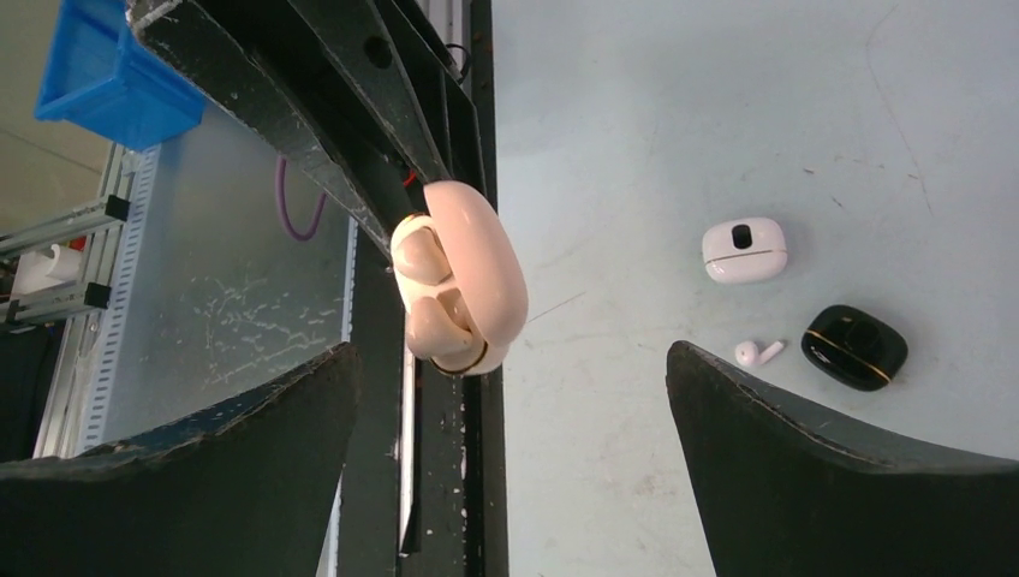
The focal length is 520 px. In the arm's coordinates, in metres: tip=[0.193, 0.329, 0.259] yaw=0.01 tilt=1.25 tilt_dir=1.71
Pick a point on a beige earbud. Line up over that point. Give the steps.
Beige earbud: at (418, 259)
Going straight down, the gripper lands at: (511, 351)
Offset right in the image ≈ -0.023 m
Offset up in the image ≈ 0.027 m
Image right, in the arm's axes = (cos(yaw), sin(yaw)) = (cos(0.01), sin(0.01)) = (1.000, 0.010)
Image up, in the arm's axes = (-sin(yaw), cos(yaw)) = (-0.010, 1.000)
Move = offset right × image right + offset up × image up = -0.023 × (1.000, 0.010) + 0.027 × (-0.010, 1.000) = (-0.023, 0.027) m
Target = tip + move = (0.193, 0.329) + (-0.023, 0.027) = (0.170, 0.356) m
Distance to move = √((-0.023)² + 0.027²) = 0.035 m
Lined up before the move (within 0.02 m)? 0.035 ≥ 0.02, so no
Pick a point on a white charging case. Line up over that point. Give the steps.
White charging case: at (744, 253)
Going straight down, the gripper lands at: (511, 351)
Offset right in the image ≈ 0.081 m
Offset up in the image ≈ 0.107 m
Image right, in the arm's axes = (cos(yaw), sin(yaw)) = (cos(0.01), sin(0.01)) = (1.000, 0.010)
Image up, in the arm's axes = (-sin(yaw), cos(yaw)) = (-0.010, 1.000)
Move = offset right × image right + offset up × image up = 0.081 × (1.000, 0.010) + 0.107 × (-0.010, 1.000) = (0.080, 0.108) m
Target = tip + move = (0.193, 0.329) + (0.080, 0.108) = (0.273, 0.437) m
Distance to move = √(0.080² + 0.108²) = 0.134 m
Lined up before the move (within 0.02 m)? 0.134 ≥ 0.02, so no
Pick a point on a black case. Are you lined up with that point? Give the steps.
Black case: at (854, 348)
Going straight down, the gripper lands at: (511, 351)
Offset right in the image ≈ 0.133 m
Offset up in the image ≈ 0.037 m
Image right, in the arm's axes = (cos(yaw), sin(yaw)) = (cos(0.01), sin(0.01)) = (1.000, 0.010)
Image up, in the arm's axes = (-sin(yaw), cos(yaw)) = (-0.010, 1.000)
Move = offset right × image right + offset up × image up = 0.133 × (1.000, 0.010) + 0.037 × (-0.010, 1.000) = (0.133, 0.038) m
Target = tip + move = (0.193, 0.329) + (0.133, 0.038) = (0.326, 0.367) m
Distance to move = √(0.133² + 0.038²) = 0.138 m
Lined up (within 0.02 m)? 0.138 ≥ 0.02, so no
